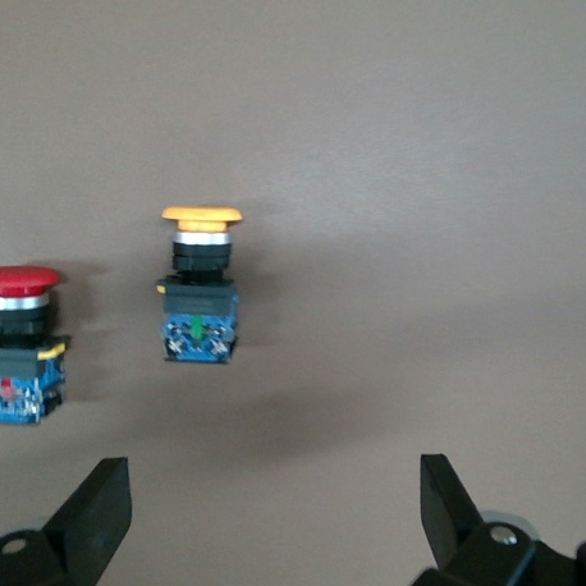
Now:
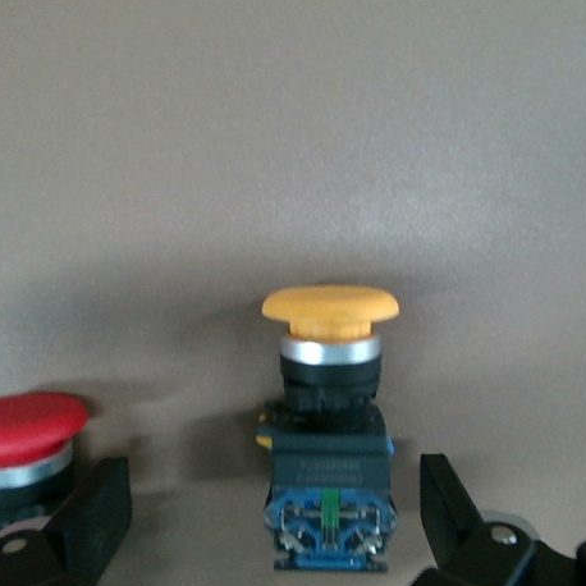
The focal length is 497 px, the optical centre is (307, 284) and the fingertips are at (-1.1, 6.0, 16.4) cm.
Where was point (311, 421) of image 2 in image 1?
[187, 277]
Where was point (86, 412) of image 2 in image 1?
[59, 277]
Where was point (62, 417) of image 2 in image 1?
[45, 275]
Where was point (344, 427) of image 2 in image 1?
[207, 282]
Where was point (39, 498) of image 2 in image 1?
[32, 318]
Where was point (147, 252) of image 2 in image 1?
[98, 180]
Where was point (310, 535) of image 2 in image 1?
[185, 342]
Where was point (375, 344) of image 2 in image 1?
[228, 236]
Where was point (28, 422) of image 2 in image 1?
[25, 275]
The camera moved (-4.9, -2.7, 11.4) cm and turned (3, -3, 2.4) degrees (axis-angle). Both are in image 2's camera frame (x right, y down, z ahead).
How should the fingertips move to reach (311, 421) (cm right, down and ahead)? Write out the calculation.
In image 1: (187, 277)
Lens distortion: small
Without the rotation = (187, 277) rotated by (-3, 3, -2.4) degrees = (214, 307)
Shift in y = 307 - 421 = -114 px
Pixels from centre = 307 - 284 = 23 px
Depth = (focal length * move down - pixels from centre * move ahead) / shift = (497 * (-2.7) - 23 * 11.4) / (-114) = (-1341.9 - 262.2) / (-114) = -1604.1 / (-114) = 14.1 cm
Right of the camera = (x - centre x) * depth / focal length = (311 - 307) * 14.1 / 497 = 0.1 cm
Down from the camera = (y - centre y) * depth / focal length = (421 - 284) * 14.1 / 497 = 3.9 cm
From the fingertips = (right, down, depth) - fingertips = (0.1, 3.9, 14.1) - (-1.1, 6.0, 16.4) = (1.2, -2.1, -2.3) cm
Between the fingers? no
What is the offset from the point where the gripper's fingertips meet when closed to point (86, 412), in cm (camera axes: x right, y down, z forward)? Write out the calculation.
In image 1: (59, 277)
Lens distortion: small
Without the rotation = (59, 277) rotated by (-3, 3, -2.4) degrees = (91, 313)
Shift in y = 313 - 412 = -99 px
Pixels from centre = 313 - 284 = 29 px
Depth = (focal length * move down - pixels from centre * move ahead) / shift = (497 * (-2.7) - 29 * 11.4) / (-99) = (-1341.9 - 330.6) / (-99) = -1672.5 / (-99) = 16.9 cm
Right of the camera = (x - centre x) * depth / focal length = (86 - 307) * 16.9 / 497 = -7.5 cm
Down from the camera = (y - centre y) * depth / focal length = (412 - 284) * 16.9 / 497 = 4.4 cm
From the fingertips = (right, down, depth) - fingertips = (-7.5, 4.4, 16.9) - (-1.1, 6.0, 16.4) = (-6.4, -1.6, 0.5) cm
Between the fingers? no
